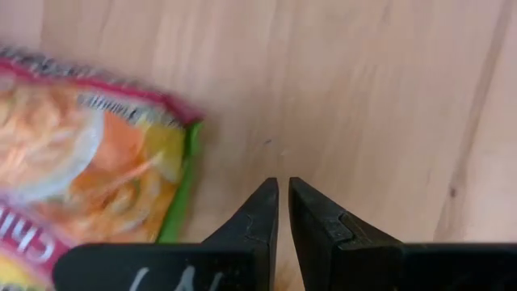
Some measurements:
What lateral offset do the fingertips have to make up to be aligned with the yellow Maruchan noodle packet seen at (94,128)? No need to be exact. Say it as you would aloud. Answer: Sixty millimetres left.
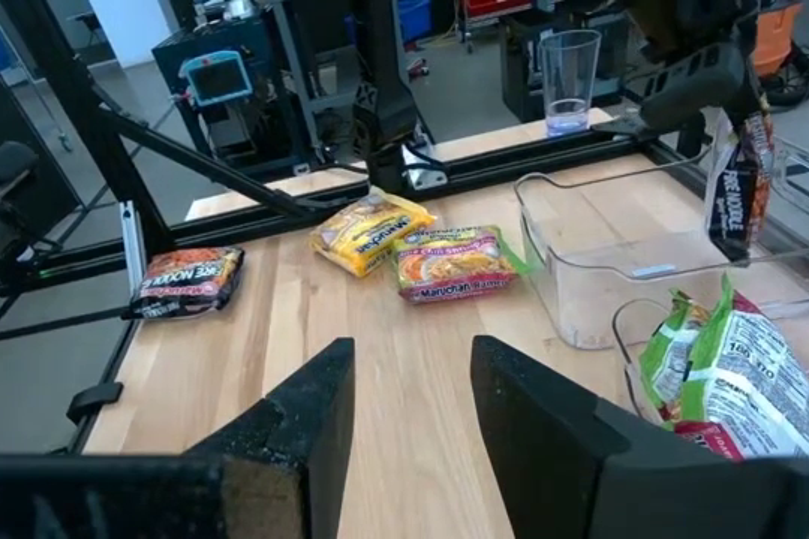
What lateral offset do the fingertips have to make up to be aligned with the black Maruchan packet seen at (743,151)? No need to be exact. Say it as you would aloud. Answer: Two hundred eighty-seven millimetres right.
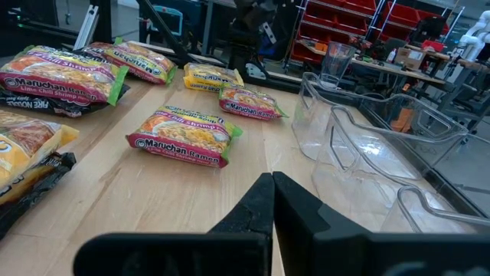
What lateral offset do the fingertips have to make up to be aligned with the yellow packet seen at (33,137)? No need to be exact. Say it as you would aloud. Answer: One hundred ninety-three millimetres left.
